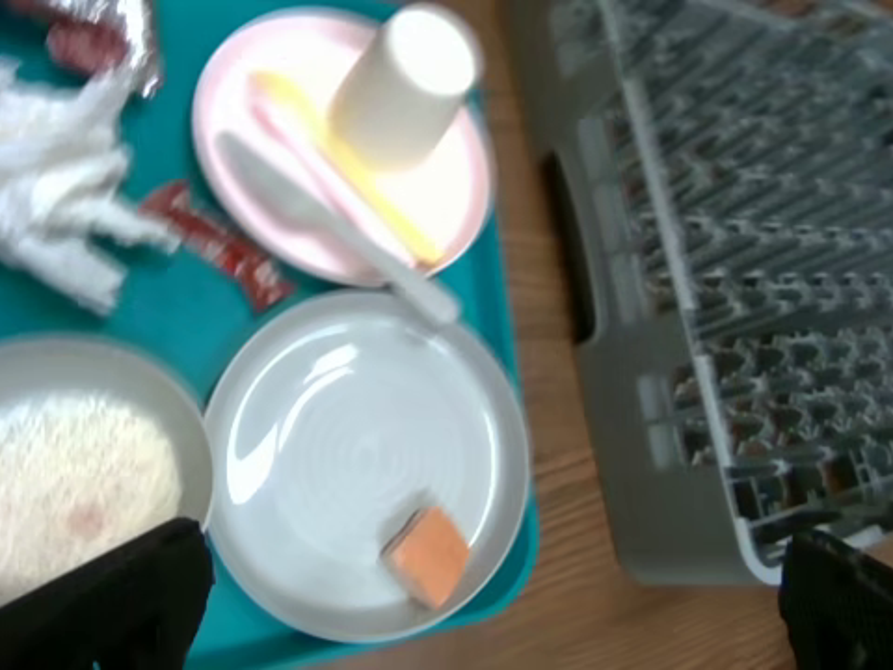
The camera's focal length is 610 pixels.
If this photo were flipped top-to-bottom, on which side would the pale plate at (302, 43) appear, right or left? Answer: left
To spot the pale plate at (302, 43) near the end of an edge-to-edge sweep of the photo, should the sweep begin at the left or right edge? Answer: right
